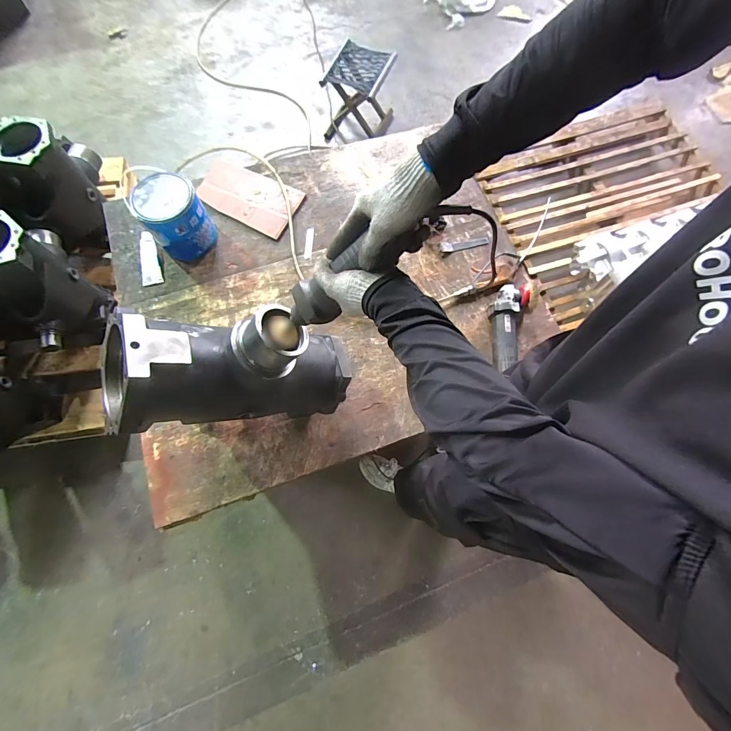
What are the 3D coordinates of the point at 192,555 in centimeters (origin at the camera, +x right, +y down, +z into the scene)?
(-55.4, 61.1, 114.6)

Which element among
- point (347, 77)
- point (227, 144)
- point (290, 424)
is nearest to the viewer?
point (290, 424)

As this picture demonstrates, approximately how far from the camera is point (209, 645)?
1052 millimetres

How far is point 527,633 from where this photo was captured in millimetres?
1102

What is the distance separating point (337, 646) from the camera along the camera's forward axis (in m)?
1.075

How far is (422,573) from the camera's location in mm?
1168

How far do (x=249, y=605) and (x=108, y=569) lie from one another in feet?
1.491

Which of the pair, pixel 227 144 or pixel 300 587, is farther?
pixel 227 144

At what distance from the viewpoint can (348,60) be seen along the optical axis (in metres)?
1.537

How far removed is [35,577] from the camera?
42.95 inches

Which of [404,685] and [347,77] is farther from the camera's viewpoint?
[347,77]

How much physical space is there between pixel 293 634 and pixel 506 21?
3.030m

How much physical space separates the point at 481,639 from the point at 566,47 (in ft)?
4.544

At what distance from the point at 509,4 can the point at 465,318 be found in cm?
223.7

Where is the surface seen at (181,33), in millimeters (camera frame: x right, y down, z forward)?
(-1032, -1860, 2002)

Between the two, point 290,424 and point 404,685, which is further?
point 404,685

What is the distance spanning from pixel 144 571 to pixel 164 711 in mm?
362

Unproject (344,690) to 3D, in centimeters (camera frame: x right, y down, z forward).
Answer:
(-6.2, 94.2, 103.5)

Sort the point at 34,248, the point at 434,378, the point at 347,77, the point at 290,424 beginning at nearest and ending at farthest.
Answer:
the point at 434,378
the point at 290,424
the point at 34,248
the point at 347,77

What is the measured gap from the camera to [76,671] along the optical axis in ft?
3.339

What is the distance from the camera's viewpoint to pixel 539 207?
1.516 metres

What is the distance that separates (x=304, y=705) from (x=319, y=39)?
2.946 m

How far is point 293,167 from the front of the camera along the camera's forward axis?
1082 millimetres
